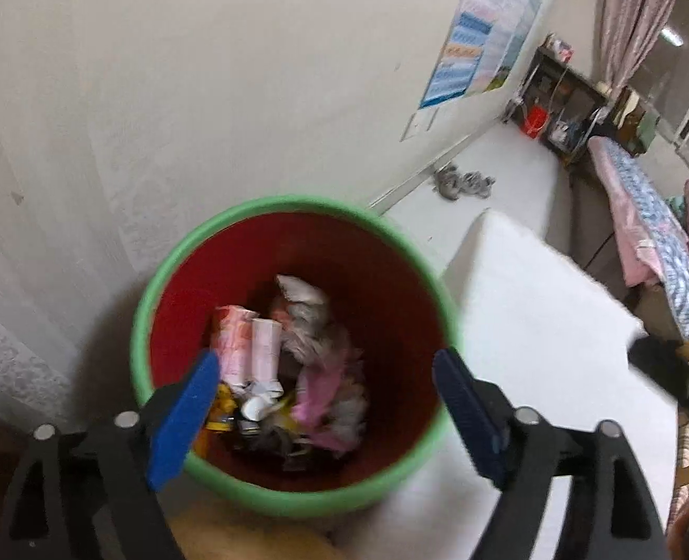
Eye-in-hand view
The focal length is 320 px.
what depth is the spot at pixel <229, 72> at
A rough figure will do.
about 26 cm

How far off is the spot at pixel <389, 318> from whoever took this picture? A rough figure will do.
about 31 cm

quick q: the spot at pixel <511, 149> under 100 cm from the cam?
no

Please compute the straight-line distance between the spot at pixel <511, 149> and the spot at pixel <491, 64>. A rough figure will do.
about 95 cm

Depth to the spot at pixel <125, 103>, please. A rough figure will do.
about 19 cm

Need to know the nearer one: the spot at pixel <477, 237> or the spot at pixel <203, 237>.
the spot at pixel <203, 237>

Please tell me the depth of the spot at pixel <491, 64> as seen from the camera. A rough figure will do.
about 96 cm

